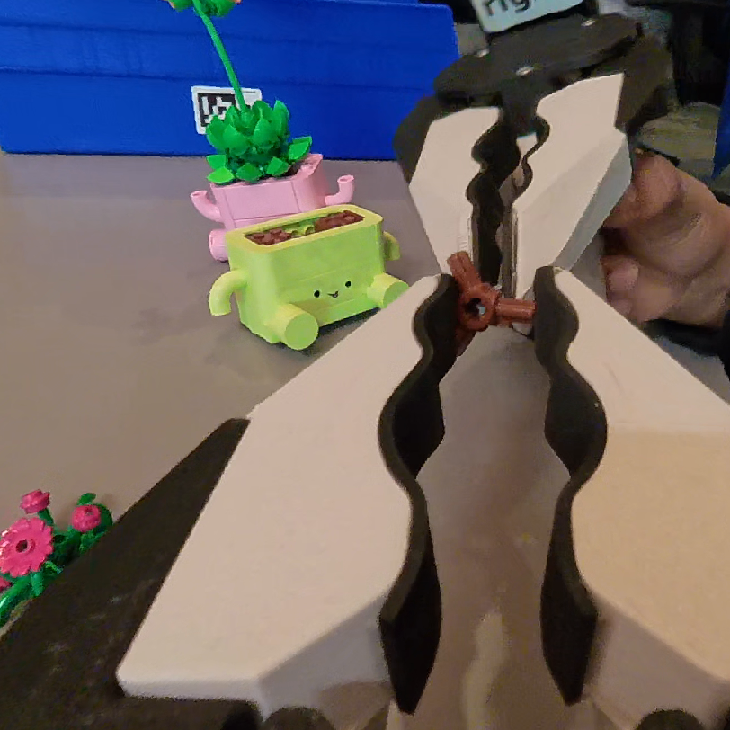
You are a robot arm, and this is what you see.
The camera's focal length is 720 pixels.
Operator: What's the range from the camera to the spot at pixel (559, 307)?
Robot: 11.6 centimeters
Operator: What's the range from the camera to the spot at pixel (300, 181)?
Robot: 33.6 centimeters
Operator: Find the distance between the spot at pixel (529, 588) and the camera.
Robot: 22.3 centimeters
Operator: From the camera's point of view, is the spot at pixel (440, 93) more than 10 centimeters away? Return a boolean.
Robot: True
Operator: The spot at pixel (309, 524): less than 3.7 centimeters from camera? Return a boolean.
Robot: False
